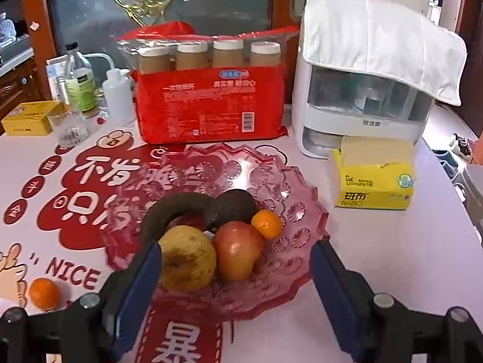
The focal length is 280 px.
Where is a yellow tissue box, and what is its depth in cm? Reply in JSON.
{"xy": [372, 183], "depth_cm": 39.0}
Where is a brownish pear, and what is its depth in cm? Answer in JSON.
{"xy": [187, 259], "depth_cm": 26.3}
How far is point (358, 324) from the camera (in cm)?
6.5
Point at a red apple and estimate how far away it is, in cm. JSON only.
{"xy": [237, 249], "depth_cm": 30.0}
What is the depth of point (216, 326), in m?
0.284
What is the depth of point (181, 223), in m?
0.372
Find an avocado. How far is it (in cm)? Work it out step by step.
Location: (232, 206)
Edges: (203, 216), (255, 201)
Apparent size = sqrt((255 - 203)^2 + (216 - 201)^2) = 54 px
True size: about 7.1 cm
Distance from the camera = focal length * true size / apparent size = 280 * 7.1 / 54 = 36.8 cm
